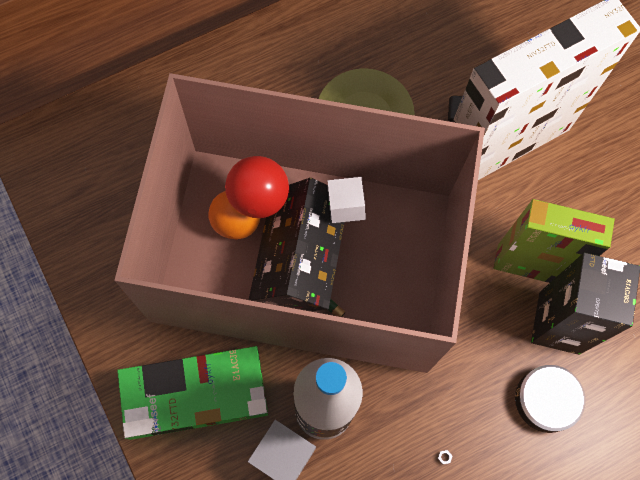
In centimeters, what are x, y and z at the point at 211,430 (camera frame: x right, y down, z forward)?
(-14.1, 24.8, 108.3)

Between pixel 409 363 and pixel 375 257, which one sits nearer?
pixel 409 363

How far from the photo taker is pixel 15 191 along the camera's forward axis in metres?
1.177

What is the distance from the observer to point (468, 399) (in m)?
1.102

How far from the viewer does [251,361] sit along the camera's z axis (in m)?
1.075

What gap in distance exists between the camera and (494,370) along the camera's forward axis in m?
1.114

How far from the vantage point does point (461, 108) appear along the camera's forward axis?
3.371ft

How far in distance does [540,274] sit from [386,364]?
0.796ft

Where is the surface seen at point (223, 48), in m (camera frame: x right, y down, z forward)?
(-0.145, -0.288, 1.252)

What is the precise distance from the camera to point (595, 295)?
3.112 feet

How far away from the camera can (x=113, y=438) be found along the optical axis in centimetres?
183.9

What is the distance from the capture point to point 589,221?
982 mm

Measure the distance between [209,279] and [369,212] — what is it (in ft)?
0.796

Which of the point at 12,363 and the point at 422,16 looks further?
the point at 12,363

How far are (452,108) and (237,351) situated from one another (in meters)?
0.469

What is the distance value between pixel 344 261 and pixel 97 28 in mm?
499

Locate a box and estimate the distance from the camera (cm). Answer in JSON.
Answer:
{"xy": [299, 251], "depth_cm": 104.2}

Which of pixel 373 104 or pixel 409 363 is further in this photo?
pixel 373 104
